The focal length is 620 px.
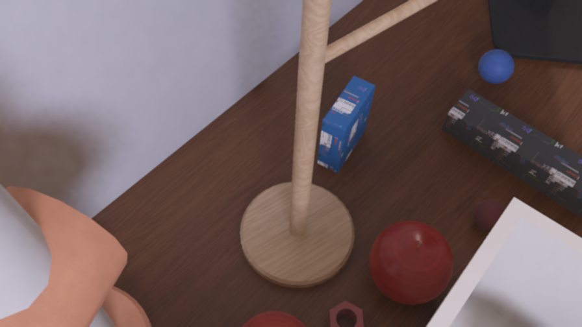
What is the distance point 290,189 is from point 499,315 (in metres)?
0.252

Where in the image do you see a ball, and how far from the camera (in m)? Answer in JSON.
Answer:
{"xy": [495, 66], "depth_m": 0.753}

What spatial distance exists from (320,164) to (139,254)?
22.4cm

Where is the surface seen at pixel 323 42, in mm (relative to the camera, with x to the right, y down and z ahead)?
(21, -79, 403)

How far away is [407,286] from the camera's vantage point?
0.574m

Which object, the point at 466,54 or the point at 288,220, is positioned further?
the point at 466,54

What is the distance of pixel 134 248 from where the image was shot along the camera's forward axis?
650 mm

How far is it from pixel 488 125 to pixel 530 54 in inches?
6.48

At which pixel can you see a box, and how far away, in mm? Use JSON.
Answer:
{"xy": [345, 124], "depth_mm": 638}

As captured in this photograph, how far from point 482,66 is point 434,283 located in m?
0.318

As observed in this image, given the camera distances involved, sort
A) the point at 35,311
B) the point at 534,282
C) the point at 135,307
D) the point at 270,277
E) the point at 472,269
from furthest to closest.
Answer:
the point at 270,277 → the point at 135,307 → the point at 534,282 → the point at 472,269 → the point at 35,311

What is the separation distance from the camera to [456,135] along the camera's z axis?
0.732 m

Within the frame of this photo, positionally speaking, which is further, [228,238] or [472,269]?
[228,238]

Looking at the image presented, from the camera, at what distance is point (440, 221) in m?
0.678

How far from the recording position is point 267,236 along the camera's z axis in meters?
0.646

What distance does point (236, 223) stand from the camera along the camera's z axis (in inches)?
26.34

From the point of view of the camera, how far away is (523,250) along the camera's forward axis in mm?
520

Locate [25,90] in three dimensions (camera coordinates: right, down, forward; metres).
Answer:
(-0.209, -0.057, 0.484)

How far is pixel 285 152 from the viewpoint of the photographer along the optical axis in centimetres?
72.0
